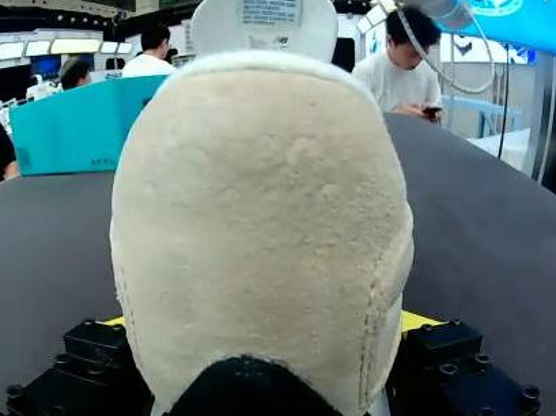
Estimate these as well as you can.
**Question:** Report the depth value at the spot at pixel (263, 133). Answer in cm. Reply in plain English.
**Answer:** Measured from the camera, the spot at pixel (263, 133) is 4.9 cm away.

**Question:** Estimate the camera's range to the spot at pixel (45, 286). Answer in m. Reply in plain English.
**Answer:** The spot at pixel (45, 286) lies at roughly 0.155 m from the camera.

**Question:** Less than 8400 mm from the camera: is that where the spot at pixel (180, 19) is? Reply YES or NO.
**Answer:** YES.

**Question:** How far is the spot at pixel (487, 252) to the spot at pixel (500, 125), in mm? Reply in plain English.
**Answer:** The estimated distance from the spot at pixel (500, 125) to the spot at pixel (487, 252) is 2684 mm.

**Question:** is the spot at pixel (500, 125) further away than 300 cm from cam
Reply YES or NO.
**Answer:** NO.

